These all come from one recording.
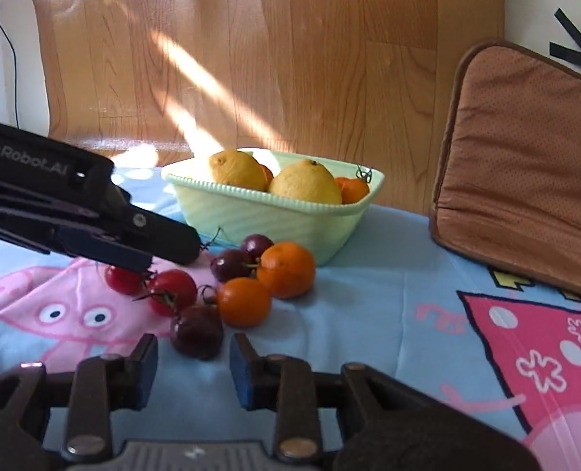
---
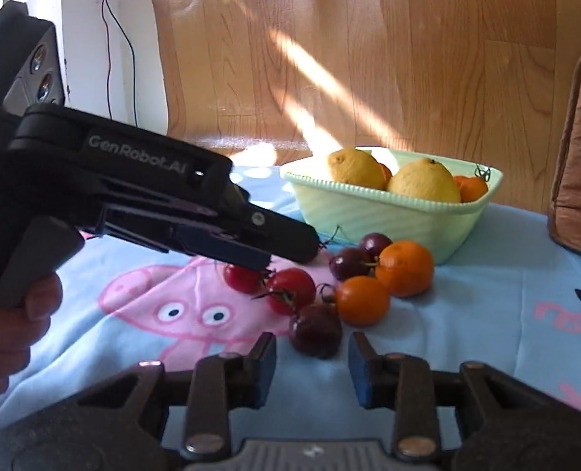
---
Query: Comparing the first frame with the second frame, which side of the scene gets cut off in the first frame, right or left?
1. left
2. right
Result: 1
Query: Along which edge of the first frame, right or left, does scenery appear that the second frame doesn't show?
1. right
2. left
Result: 1
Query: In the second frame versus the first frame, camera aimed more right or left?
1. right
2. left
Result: 2
